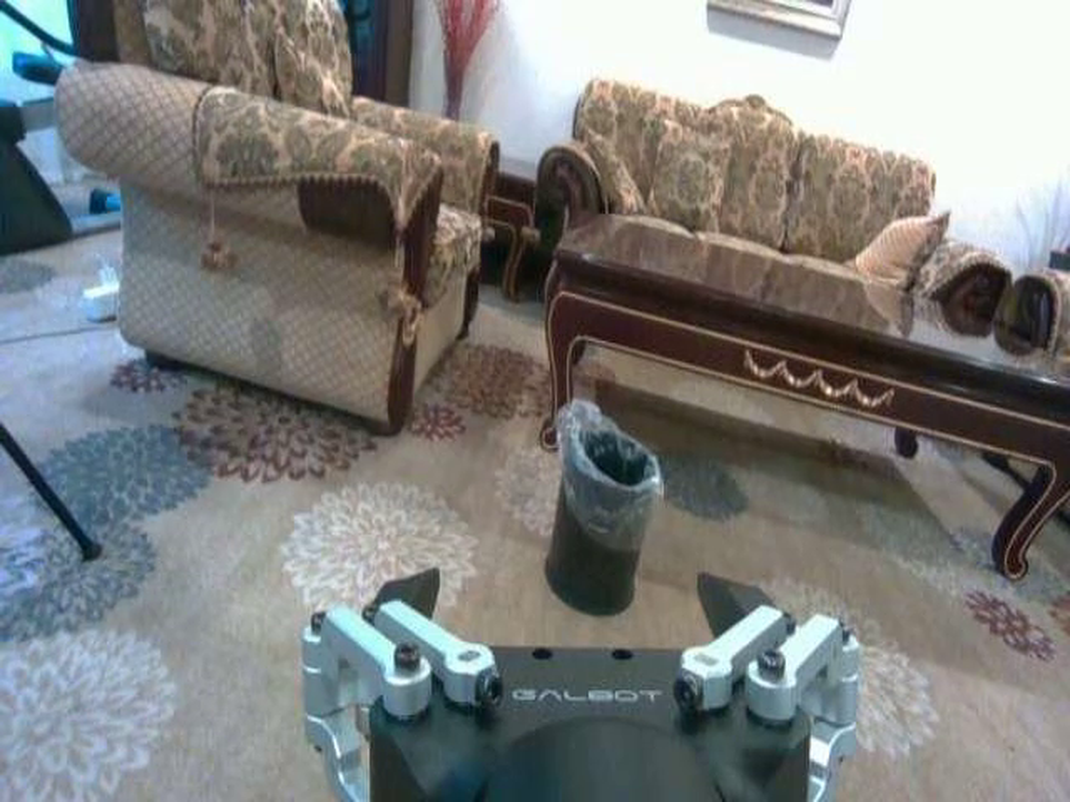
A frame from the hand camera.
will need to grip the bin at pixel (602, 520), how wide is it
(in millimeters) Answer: 224 millimeters
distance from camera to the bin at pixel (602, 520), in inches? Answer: 48.4 inches
